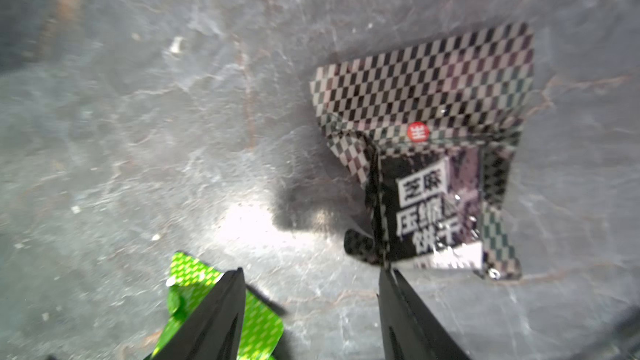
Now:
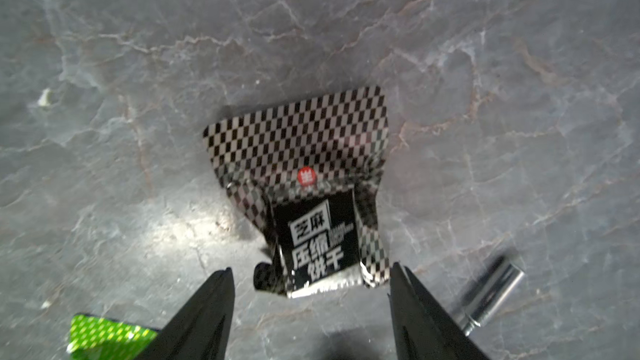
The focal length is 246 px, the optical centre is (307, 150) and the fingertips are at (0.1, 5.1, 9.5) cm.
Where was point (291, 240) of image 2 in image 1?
[397, 200]
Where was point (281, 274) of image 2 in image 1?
[380, 239]
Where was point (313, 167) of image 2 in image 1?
[427, 122]
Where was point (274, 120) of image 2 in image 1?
[386, 67]
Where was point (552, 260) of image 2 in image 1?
out of view
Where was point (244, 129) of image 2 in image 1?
[351, 76]
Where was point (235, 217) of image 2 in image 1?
[328, 175]
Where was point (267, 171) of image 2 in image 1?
[372, 124]
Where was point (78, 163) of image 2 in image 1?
[195, 107]
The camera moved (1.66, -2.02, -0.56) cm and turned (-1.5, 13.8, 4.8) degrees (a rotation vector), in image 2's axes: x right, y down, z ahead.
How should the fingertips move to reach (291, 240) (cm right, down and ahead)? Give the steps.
Same point in image 1: (397, 200)
Lens distortion: small
With the camera's turn undone = (397, 200) rotated by (1.5, -13.8, -4.8) degrees = (337, 186)
Shift in y = 186 - 240 = -54 px
Pixels from centre = 186 - 150 = 36 px
Depth = (focal length · move down - pixels from centre · move ahead) / shift = (246 · (-2.02) - 36 · (-0.56)) / (-54) = (-496.92 - (-20.16)) / (-54) = -476.76 / (-54) = 8.8 cm
Right of the camera ≈ -0.6 cm
Down from the camera ≈ 3.0 cm
From the fingertips = (right, down, depth) - fingertips = (-0.6, 3.0, 8.8) - (0.1, 5.1, 9.5) = (-0.7, -2.1, -0.7) cm
Between the fingers? no
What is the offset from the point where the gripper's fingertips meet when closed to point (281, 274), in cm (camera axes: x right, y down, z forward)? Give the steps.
Same point in image 1: (380, 239)
Lens distortion: small
With the camera's turn undone = (380, 239) rotated by (1.5, -13.8, -4.8) degrees = (325, 224)
Shift in y = 224 - 274 = -50 px
Pixels from centre = 224 - 150 = 74 px
Depth = (focal length · move down - pixels from centre · move ahead) / shift = (246 · (-2.02) - 74 · (-0.56)) / (-50) = (-496.92 - (-41.44)) / (-50) = -455.48 / (-50) = 9.1 cm
Right of the camera ≈ -1.0 cm
Down from the camera ≈ 4.3 cm
From the fingertips = (right, down, depth) - fingertips = (-1.0, 4.3, 9.1) - (0.1, 5.1, 9.5) = (-1.1, -0.8, -0.4) cm
Between the fingers? yes
